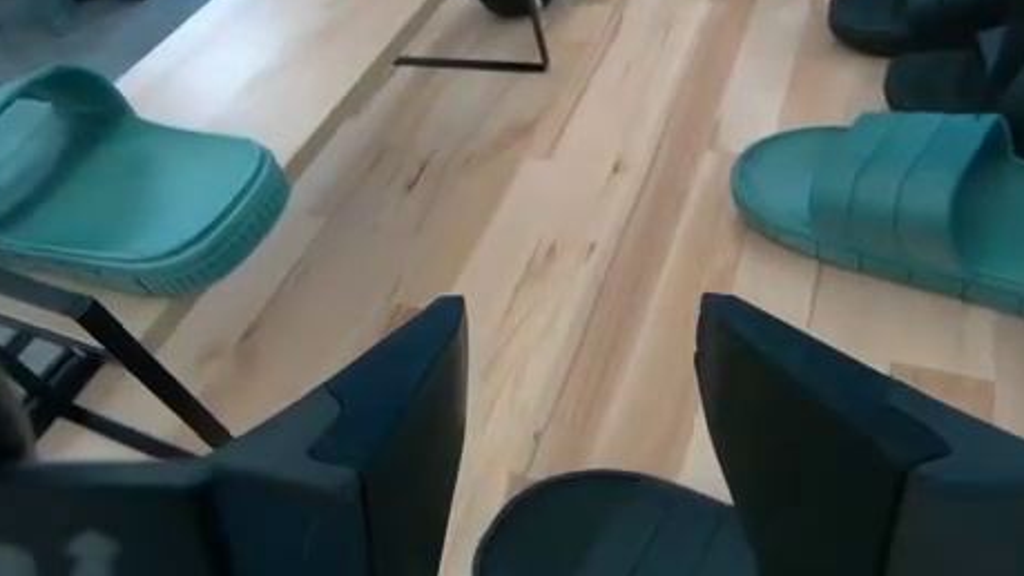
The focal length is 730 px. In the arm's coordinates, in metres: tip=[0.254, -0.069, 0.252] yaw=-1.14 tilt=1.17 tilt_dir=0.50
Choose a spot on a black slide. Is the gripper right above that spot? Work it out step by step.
Black slide: pixel (616, 541)
Where the gripper would land: below the picture
Error right in the picture ≈ -0.010 m
Error up in the picture ≈ 0.056 m
Picture right, in the arm's axes = (cos(yaw), sin(yaw)) = (cos(-1.14), sin(-1.14)) = (0.418, -0.909)
Picture up, in the arm's axes = (-sin(yaw), cos(yaw)) = (0.909, 0.418)
Move = error right * picture right + error up * picture up = -0.010 * (0.418, -0.909) + 0.056 * (0.909, 0.418) = (0.047, 0.032) m
Goal = tip + move = (0.254, -0.069) + (0.047, 0.032) = (0.301, -0.037) m
Distance to move = sqrt(0.047^2 + 0.032^2) = 0.057 m
Lined up (within 0.02 m)? 0.057 >= 0.02, so no
